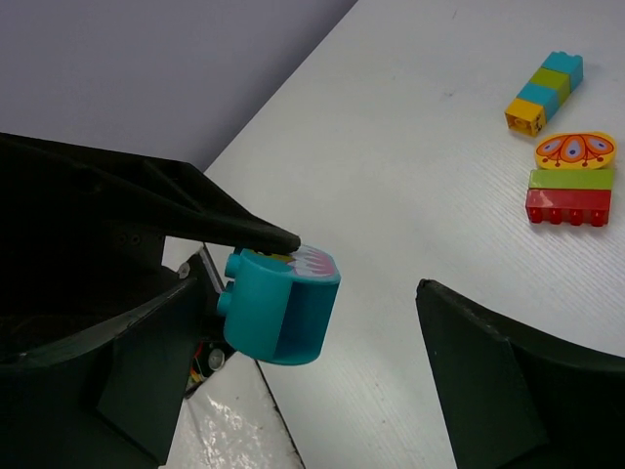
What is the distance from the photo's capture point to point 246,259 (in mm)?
136

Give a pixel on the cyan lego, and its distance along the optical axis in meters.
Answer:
(284, 308), 0.131 meters

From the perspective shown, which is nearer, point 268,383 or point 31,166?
point 31,166

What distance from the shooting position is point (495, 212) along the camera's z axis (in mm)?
398

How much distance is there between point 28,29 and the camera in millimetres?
499

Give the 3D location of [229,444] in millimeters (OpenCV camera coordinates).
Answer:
(-99, 264, 478)

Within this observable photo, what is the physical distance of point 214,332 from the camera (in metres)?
0.155

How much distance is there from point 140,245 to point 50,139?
1.789ft

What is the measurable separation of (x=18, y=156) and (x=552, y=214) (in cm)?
38.7

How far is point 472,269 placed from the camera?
39.2 centimetres

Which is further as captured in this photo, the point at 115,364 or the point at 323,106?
the point at 323,106

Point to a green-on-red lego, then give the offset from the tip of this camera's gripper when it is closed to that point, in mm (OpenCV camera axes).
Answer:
(568,195), offset (229, -54, 187)

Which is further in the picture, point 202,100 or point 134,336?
point 202,100

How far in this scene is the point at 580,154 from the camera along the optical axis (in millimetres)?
342

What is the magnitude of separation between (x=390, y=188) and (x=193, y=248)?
35.5 centimetres

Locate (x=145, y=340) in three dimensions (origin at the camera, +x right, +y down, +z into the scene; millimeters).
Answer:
(-42, 28, 99)

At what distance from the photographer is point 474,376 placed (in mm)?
95

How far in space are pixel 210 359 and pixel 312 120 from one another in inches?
15.27

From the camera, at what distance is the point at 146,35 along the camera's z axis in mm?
566
